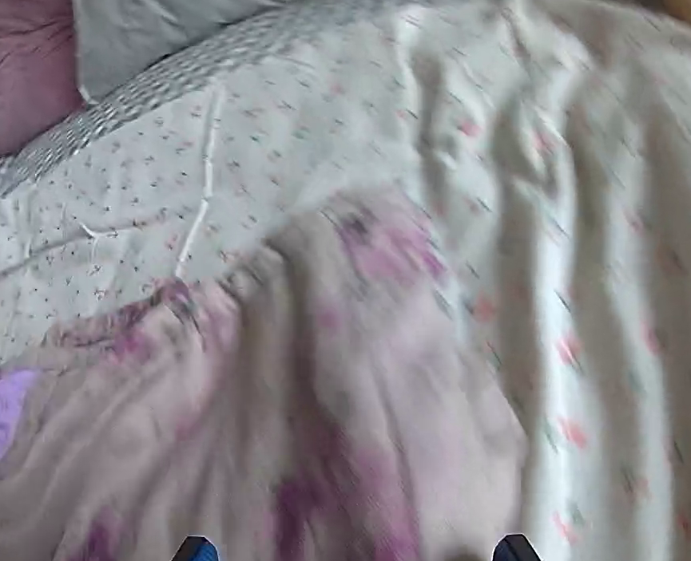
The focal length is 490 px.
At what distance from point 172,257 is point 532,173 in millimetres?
275

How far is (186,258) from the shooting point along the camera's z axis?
0.38 meters

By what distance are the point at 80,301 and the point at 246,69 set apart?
0.27 m

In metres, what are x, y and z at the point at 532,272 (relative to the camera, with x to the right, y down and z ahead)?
(0.092, -0.007, 0.234)

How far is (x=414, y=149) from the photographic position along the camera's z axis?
342 mm

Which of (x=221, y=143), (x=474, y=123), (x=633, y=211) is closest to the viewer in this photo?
(x=633, y=211)

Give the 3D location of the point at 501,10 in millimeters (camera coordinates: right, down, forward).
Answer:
(126, -239, 361)

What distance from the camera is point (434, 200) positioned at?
1.008 ft

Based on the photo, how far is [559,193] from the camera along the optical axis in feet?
0.85

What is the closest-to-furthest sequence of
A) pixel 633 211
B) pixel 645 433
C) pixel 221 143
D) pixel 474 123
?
pixel 645 433
pixel 633 211
pixel 474 123
pixel 221 143

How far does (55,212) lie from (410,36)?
0.41 meters

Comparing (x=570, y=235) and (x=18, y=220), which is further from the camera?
(x=18, y=220)

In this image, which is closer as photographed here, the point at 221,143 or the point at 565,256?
the point at 565,256

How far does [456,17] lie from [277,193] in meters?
0.22

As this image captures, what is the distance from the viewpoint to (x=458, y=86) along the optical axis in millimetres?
342

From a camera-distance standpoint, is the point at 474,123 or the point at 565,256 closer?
the point at 565,256

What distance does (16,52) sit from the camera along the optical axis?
81.5 centimetres

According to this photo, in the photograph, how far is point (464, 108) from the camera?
334mm

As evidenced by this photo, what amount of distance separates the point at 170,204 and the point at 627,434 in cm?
39.9

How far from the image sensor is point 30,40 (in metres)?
0.81

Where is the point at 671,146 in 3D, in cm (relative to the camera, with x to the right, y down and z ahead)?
(17.4, -8.6, 22.2)

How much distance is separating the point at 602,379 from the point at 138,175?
44.4 cm

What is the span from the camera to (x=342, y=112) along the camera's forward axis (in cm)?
38.8
